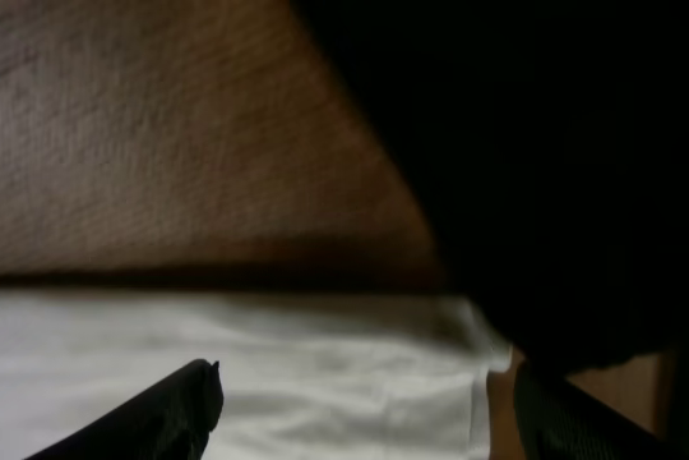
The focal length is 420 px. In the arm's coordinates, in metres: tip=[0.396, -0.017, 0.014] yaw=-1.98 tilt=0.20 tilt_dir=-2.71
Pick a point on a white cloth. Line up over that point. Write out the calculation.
White cloth: pixel (355, 371)
Spot straight below the gripper: (354, 306)
Gap right in the picture ≈ 0.000 m
Gap up in the picture ≈ -0.027 m
Picture right, in the arm's axes = (cos(yaw), sin(yaw)) = (cos(-1.98), sin(-1.98)) = (-0.398, -0.917)
Picture up, in the arm's axes = (-sin(yaw), cos(yaw)) = (0.917, -0.398)
Move = gap right × picture right + gap up × picture up = 0.000 × (-0.398, -0.917) + (-0.027) × (0.917, -0.398) = (-0.025, 0.011) m
New position = tip + move = (0.396, -0.017) + (-0.025, 0.011) = (0.371, -0.006) m
Distance to move = √((-0.025)² + 0.011²) = 0.027 m
Lined up before the move (within 0.02 m)? 0.027 ≥ 0.02, so no
